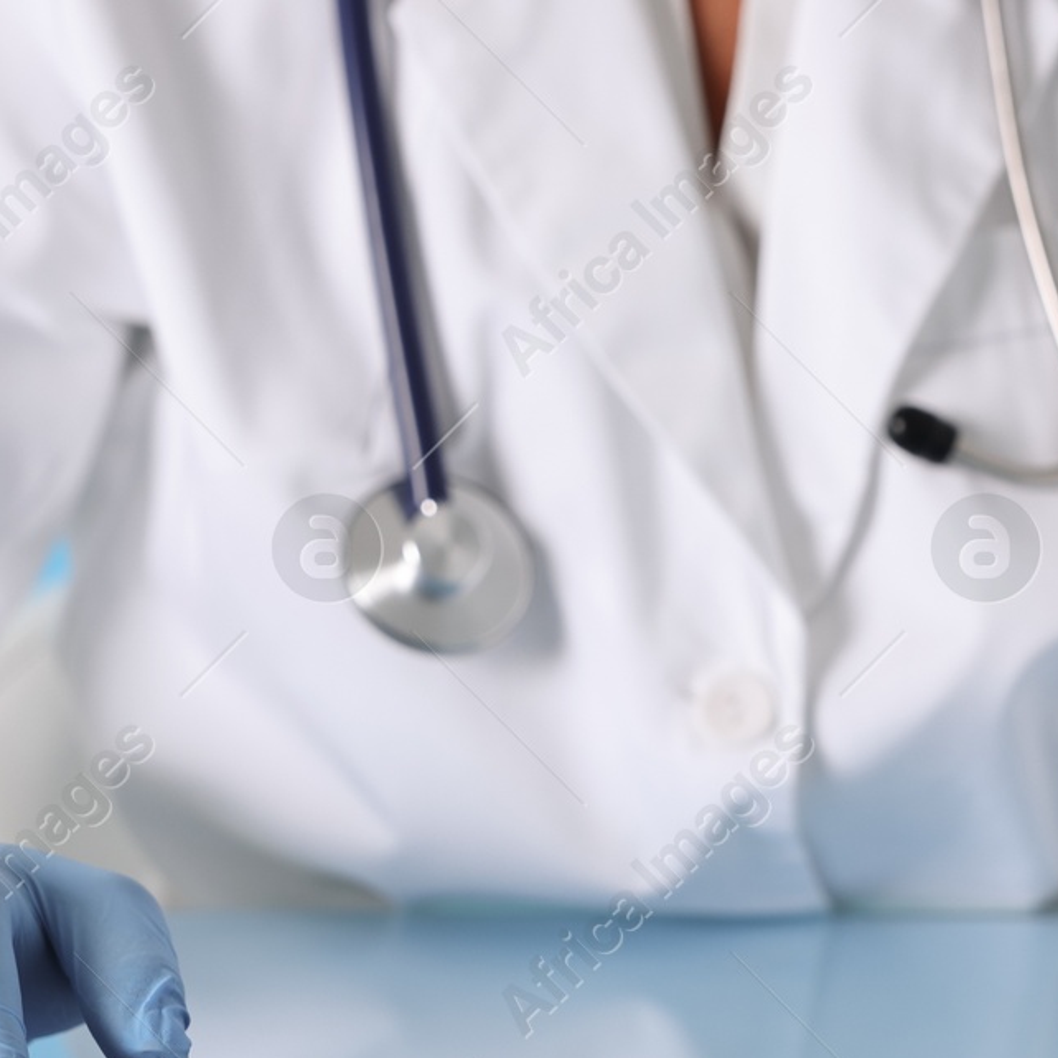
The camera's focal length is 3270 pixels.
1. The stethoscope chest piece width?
It's about 0.045 meters across.
